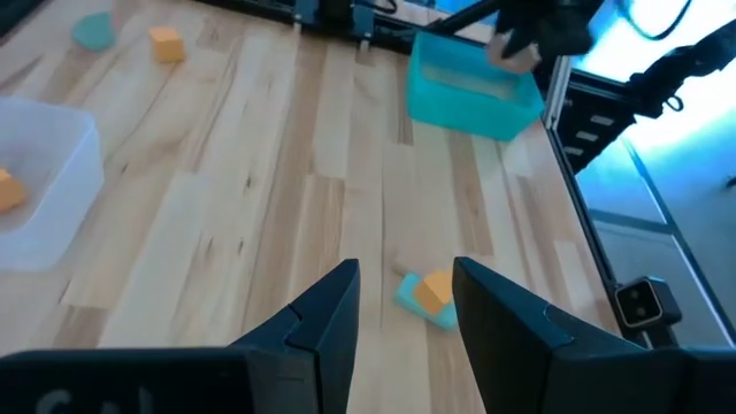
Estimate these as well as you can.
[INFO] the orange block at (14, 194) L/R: left
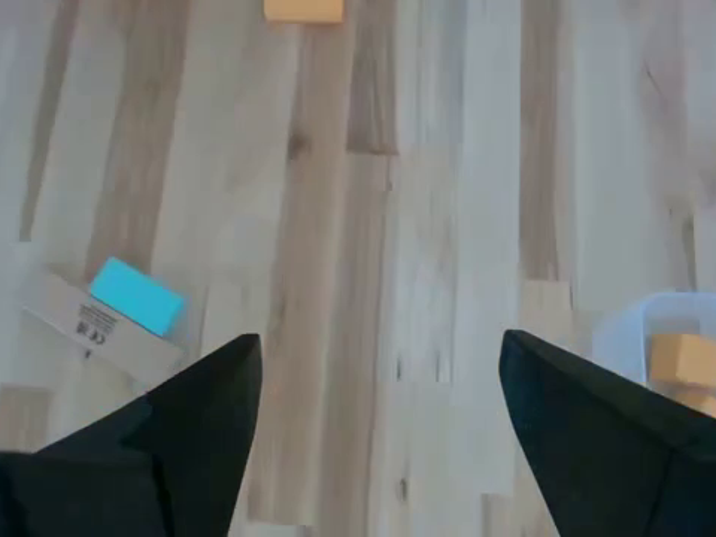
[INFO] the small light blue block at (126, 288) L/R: left
